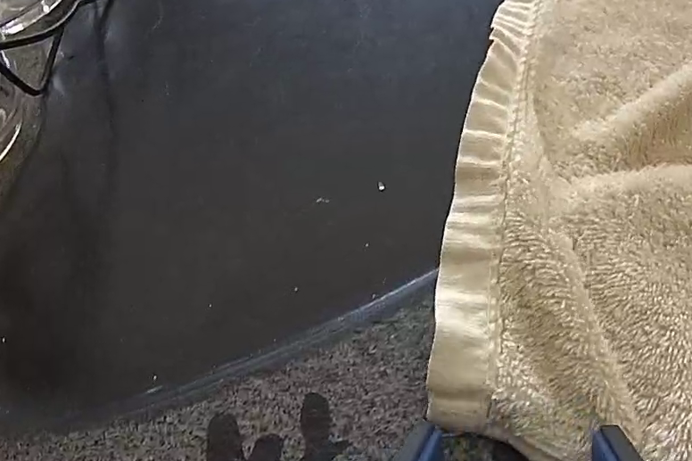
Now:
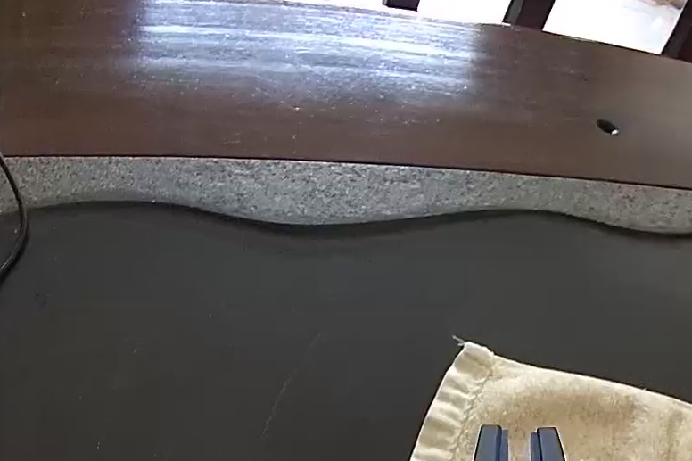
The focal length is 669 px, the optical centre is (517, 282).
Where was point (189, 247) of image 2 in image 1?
out of view
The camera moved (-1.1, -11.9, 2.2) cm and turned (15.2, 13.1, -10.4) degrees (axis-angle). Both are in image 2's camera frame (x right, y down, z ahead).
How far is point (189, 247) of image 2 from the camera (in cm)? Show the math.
In image 1: out of view, so can't triangulate
Estimated depth: about 28.8 cm
